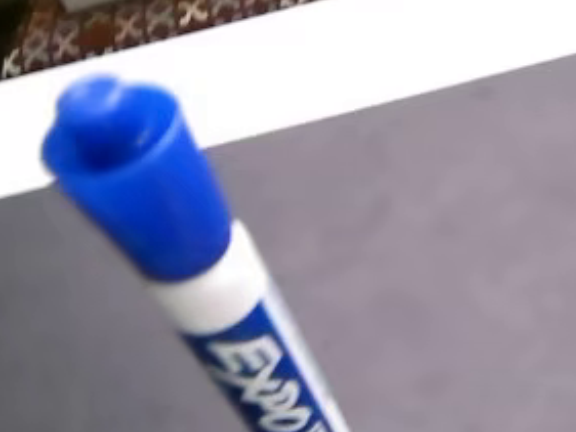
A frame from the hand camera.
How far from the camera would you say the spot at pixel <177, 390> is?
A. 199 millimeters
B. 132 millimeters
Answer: A
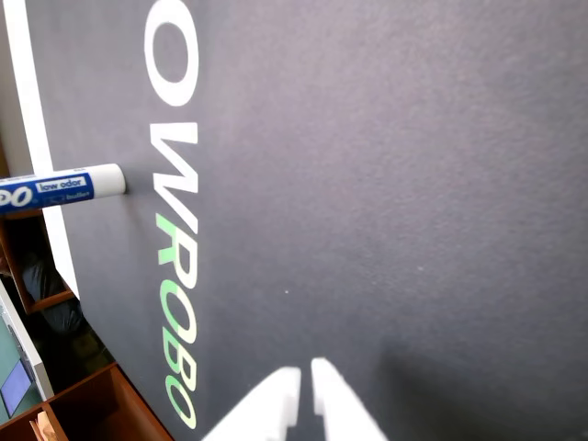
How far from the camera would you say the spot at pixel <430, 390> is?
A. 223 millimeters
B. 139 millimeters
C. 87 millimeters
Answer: C
